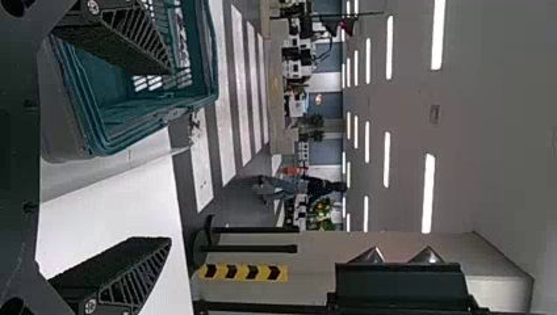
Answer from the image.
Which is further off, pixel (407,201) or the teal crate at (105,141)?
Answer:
Pixel (407,201) is more distant.
